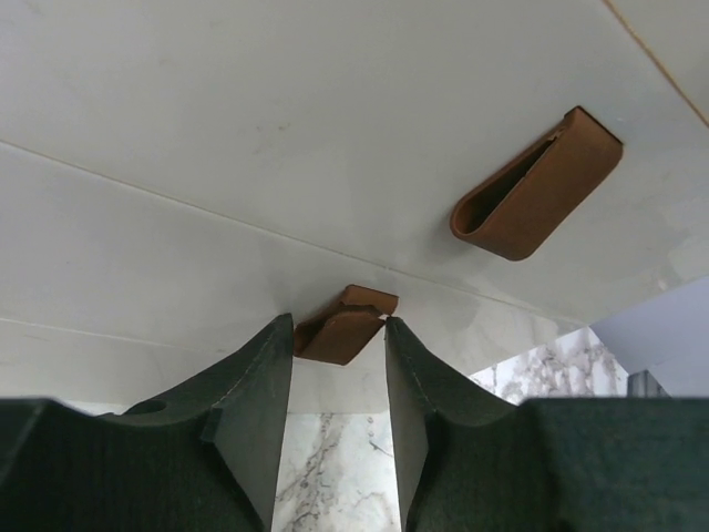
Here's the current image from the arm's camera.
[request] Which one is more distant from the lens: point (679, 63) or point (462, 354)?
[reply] point (462, 354)
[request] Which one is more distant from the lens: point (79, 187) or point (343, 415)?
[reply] point (343, 415)
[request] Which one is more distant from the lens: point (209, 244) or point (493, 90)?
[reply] point (209, 244)
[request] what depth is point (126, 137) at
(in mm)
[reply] approx. 79 mm
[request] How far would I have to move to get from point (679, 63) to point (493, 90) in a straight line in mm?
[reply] approx. 34 mm
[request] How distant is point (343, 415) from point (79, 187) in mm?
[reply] approx. 224 mm
